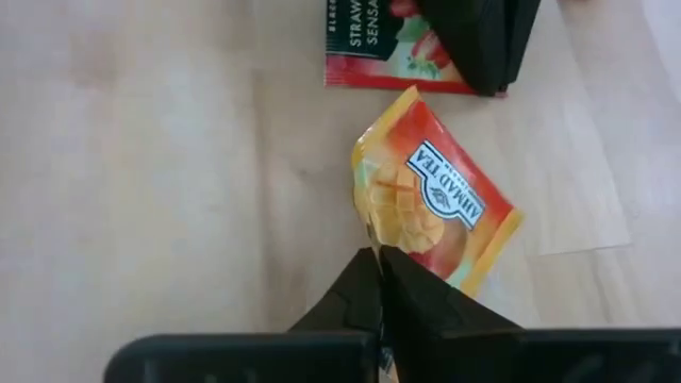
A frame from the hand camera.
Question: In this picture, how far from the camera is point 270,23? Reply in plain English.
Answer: It's roughly 13.5 cm from the lens.

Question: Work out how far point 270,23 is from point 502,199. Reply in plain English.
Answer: It comes to 11.2 cm.

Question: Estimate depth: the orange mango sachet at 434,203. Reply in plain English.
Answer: Approximately 11.8 cm.

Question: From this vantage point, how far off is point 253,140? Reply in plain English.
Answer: About 12.2 cm from the camera.

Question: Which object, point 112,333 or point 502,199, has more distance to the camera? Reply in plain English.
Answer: Point 502,199 is deeper.

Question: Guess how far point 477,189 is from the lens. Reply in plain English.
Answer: Maybe 12.4 cm.

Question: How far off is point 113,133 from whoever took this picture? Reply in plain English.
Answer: Roughly 11.6 cm from the viewpoint.

